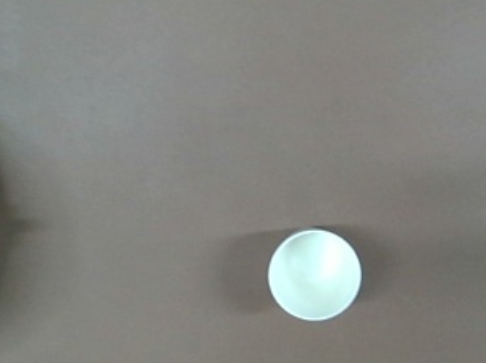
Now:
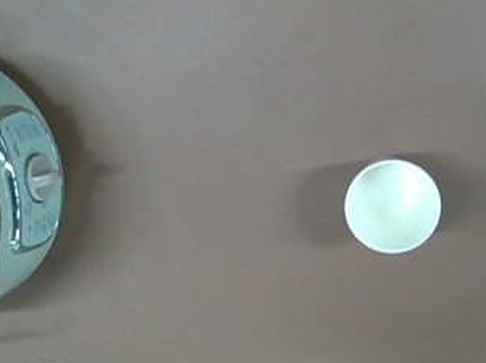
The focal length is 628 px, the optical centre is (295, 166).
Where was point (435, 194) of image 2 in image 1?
[355, 265]
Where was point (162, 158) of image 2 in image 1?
[87, 217]
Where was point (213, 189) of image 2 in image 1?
[138, 251]
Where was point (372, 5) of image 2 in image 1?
[303, 83]
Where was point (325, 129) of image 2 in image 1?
[252, 197]
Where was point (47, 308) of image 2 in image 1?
out of view
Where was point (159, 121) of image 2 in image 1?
[87, 180]
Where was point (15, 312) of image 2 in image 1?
out of view
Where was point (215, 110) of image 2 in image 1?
[145, 172]
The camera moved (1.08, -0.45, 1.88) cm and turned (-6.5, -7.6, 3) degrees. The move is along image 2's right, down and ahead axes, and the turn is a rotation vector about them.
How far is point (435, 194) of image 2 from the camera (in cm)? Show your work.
In image 1: (355, 265)
Lens distortion: small
Corrected for the turn = (355, 265) rotated by (6.5, 7.6, -3) degrees = (443, 189)
Parallax in x = 443 − 435 = 8 px, too small to triangulate
Depth by eye ≈ 50.5 cm
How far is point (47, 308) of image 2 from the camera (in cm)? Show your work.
In image 1: out of view, so can't triangulate
Depth by eye ≈ 62.9 cm
